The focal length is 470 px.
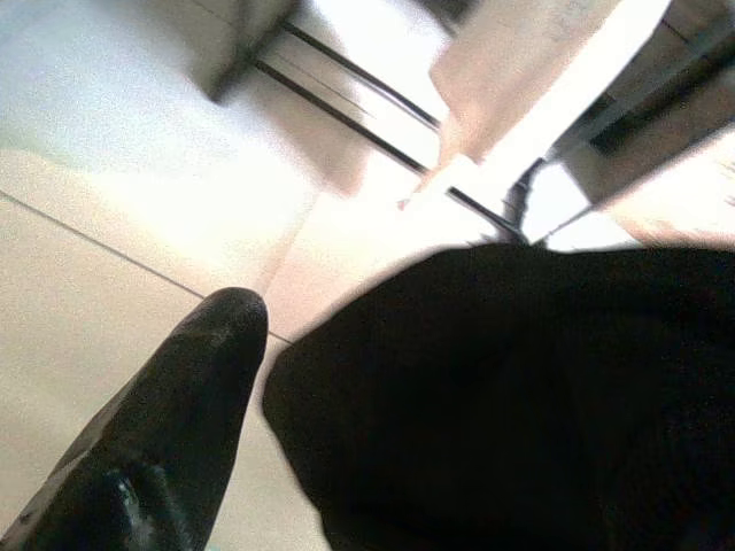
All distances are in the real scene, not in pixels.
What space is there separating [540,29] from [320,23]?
562 mm

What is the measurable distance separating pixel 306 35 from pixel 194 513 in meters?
1.023

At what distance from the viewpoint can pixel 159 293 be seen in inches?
25.35

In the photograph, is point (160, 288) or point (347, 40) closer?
point (160, 288)

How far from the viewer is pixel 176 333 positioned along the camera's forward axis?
0.246 feet

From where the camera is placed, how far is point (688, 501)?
67 millimetres

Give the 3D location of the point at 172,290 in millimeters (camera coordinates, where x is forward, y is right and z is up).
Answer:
(649, -275, -19)

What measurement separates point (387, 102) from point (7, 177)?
2.197 feet

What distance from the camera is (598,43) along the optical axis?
0.470 metres

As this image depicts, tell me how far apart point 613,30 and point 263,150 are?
0.543 meters

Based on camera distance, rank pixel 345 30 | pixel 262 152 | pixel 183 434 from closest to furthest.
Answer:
pixel 183 434 < pixel 262 152 < pixel 345 30

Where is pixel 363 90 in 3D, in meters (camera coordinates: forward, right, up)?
(0.948, -0.010, 0.387)

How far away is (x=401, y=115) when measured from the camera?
3.170 ft

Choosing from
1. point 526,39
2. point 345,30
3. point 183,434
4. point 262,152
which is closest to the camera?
point 183,434

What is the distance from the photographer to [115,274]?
64.0 cm

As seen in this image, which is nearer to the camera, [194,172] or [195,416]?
[195,416]

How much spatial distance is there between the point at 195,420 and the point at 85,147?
750 millimetres

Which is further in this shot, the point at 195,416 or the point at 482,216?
the point at 482,216

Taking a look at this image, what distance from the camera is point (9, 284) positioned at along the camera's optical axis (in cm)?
58.2

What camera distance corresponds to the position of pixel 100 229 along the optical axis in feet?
2.097

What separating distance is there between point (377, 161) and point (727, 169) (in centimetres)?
72.3

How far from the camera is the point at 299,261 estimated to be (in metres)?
0.744

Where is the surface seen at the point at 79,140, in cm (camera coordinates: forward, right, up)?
(67.1, -42.1, 20.1)
